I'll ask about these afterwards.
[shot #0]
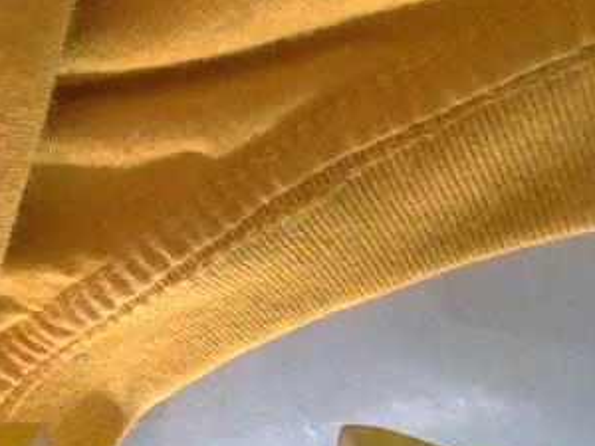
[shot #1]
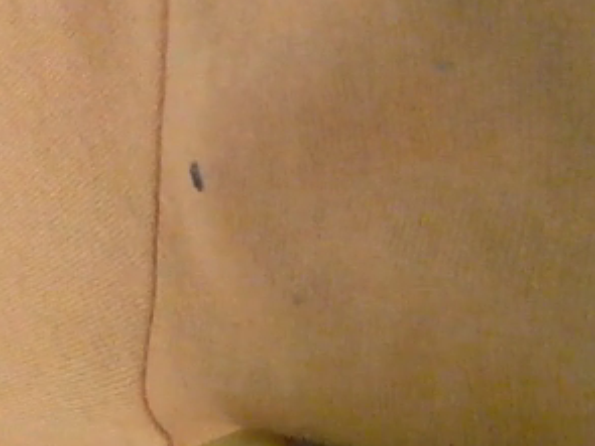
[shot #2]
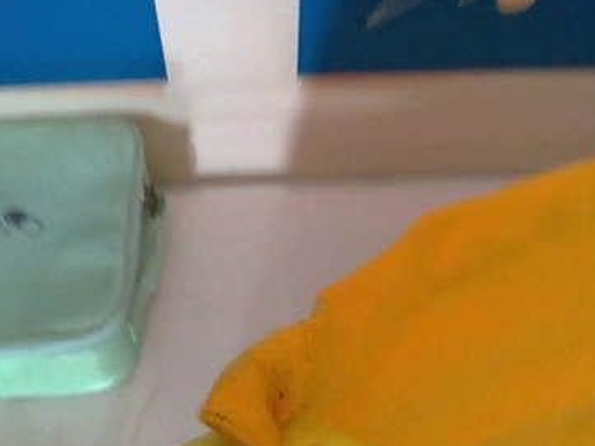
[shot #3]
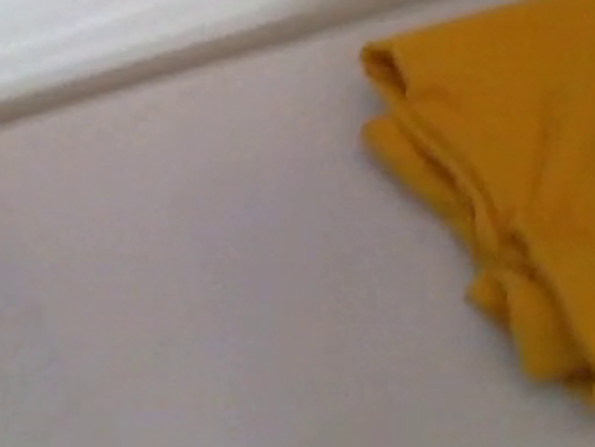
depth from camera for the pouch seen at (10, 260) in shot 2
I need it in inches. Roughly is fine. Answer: Roughly 21 in.
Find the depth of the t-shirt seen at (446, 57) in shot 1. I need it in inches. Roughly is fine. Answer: Roughly 3 in.
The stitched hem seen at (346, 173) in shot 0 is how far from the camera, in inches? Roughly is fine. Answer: About 4 in from the camera.
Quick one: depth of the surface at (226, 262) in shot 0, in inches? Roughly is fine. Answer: Roughly 4 in from the viewpoint.
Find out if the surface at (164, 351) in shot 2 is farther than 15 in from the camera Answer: yes
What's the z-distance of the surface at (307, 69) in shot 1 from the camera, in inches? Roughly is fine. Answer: Maybe 3 in.
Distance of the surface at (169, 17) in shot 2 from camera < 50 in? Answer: yes
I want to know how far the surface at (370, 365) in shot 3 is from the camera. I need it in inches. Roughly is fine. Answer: Maybe 15 in.
